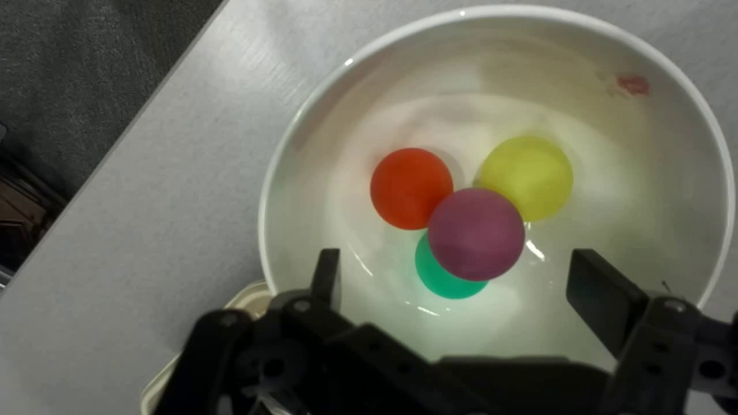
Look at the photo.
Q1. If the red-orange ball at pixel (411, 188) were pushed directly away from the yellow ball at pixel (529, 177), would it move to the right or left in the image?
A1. left

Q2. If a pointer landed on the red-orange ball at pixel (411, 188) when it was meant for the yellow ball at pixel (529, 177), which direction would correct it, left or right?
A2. right

